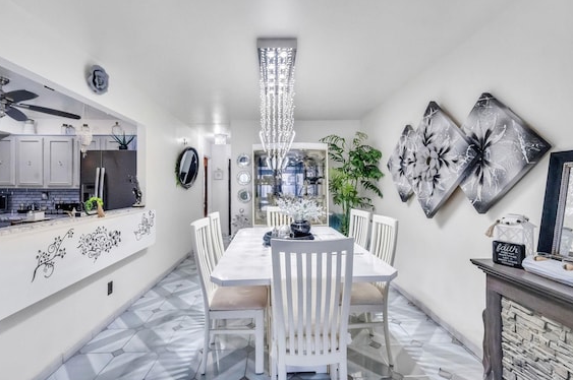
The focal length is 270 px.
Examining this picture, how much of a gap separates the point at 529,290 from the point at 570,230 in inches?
14.8

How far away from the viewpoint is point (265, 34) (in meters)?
1.92

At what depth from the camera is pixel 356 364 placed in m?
2.04

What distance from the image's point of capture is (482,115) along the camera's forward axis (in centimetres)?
196

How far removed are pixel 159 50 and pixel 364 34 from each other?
63.2 inches

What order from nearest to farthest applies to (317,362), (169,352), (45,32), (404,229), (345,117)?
1. (317,362)
2. (45,32)
3. (169,352)
4. (404,229)
5. (345,117)

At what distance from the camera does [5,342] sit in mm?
1566

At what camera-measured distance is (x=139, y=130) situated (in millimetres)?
3162

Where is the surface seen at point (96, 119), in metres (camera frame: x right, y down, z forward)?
(-2.94, -1.09, 4.05)

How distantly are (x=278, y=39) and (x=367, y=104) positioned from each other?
2.15m

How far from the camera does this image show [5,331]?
1.57 metres

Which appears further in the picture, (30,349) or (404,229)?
(404,229)

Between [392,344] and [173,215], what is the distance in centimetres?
335

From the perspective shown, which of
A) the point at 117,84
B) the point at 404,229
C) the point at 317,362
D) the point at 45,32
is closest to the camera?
the point at 317,362

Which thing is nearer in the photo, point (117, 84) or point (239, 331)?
point (239, 331)

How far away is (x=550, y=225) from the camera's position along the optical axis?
140 centimetres

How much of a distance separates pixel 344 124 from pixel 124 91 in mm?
3310

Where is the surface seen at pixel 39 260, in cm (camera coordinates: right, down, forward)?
(-153, 43, 164)

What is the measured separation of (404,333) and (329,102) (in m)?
2.75

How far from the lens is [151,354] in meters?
2.12

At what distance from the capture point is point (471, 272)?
6.99ft

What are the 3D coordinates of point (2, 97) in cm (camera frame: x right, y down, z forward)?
(-223, -73, 203)

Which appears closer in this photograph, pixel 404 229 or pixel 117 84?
pixel 117 84
